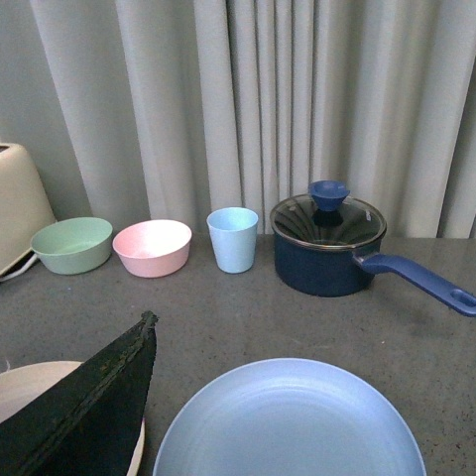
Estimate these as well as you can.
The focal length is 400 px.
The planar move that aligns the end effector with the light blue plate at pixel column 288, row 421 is 0 centimeters left and 27 centimeters down.
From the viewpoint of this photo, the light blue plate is 38 centimeters away.
